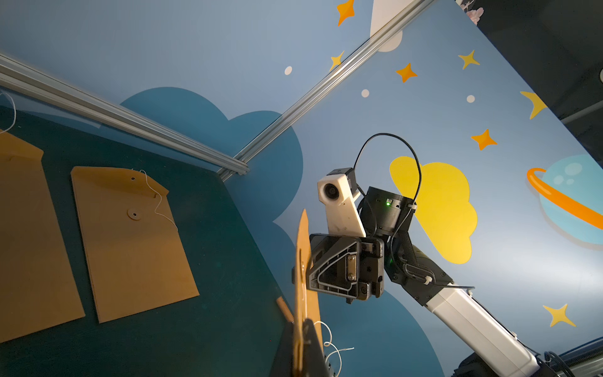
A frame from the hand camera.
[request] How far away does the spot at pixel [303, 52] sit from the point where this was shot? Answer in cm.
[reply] 56.6
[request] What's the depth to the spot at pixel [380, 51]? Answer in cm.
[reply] 68.7
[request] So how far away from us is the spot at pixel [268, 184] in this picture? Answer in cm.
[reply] 77.6
